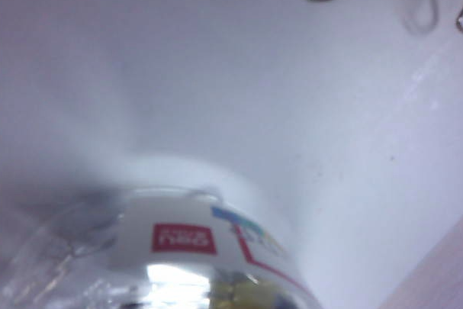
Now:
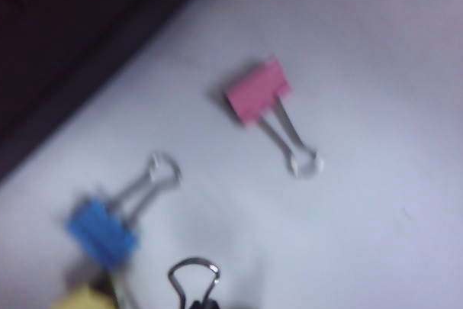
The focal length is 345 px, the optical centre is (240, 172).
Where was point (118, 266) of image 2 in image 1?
out of view
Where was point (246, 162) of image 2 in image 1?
out of view
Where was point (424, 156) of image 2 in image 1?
out of view
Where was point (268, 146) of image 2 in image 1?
out of view
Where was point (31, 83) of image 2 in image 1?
out of view
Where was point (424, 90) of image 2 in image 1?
out of view
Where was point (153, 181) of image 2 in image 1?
out of view
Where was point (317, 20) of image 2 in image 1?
out of view
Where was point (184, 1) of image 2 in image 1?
out of view
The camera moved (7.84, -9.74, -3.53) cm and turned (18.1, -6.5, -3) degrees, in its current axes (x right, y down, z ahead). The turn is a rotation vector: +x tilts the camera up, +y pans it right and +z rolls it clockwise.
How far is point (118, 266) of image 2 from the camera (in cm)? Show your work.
Same point in image 1: out of view, so can't triangulate
Depth by eye ~ 14.0 cm
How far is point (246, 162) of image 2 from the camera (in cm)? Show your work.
Same point in image 1: out of view, so can't triangulate
Depth by eye ~ 14.6 cm
